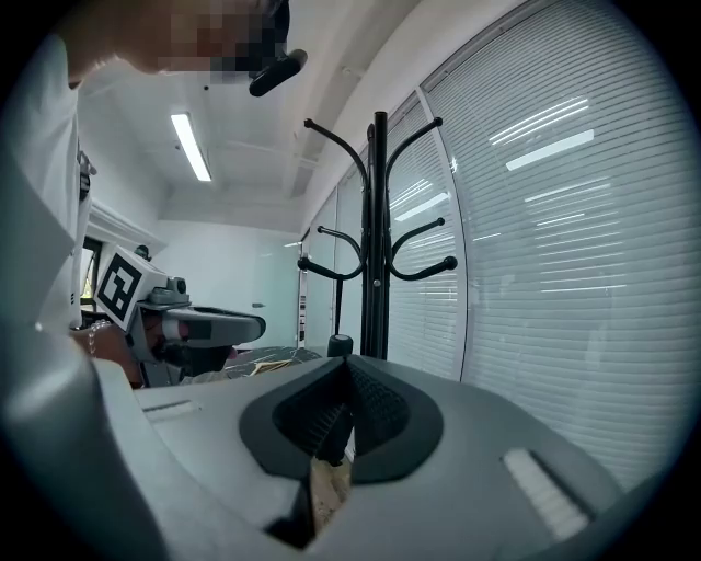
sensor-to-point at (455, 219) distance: 0.52 m.
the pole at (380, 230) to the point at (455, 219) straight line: 0.42 m.
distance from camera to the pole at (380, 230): 0.29 m.
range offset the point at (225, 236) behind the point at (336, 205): 1.17 m.
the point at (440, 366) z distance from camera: 0.53 m.
